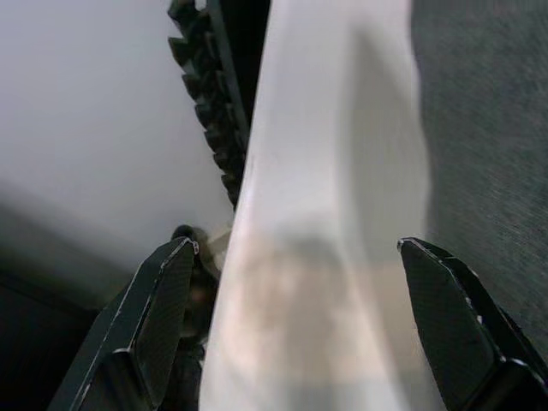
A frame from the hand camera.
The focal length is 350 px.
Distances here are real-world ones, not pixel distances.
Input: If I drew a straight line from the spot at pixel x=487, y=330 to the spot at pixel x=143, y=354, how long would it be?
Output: Around 0.069 meters
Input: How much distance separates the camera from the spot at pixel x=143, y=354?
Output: Around 0.069 meters
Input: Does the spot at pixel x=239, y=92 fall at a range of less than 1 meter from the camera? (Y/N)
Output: Y
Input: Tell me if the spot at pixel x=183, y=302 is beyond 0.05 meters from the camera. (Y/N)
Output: Y
